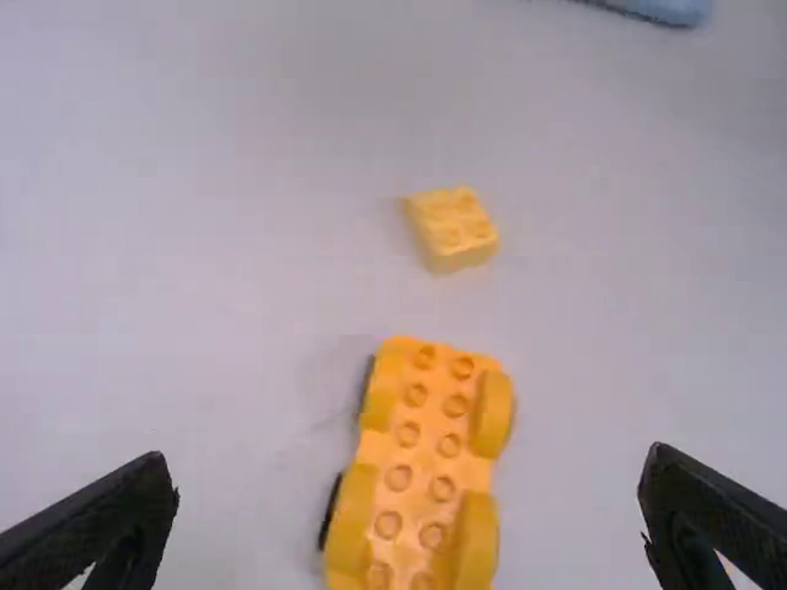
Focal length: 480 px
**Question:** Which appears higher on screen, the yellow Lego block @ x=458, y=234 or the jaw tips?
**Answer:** the yellow Lego block @ x=458, y=234

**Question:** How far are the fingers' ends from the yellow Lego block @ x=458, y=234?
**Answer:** 15.5 cm

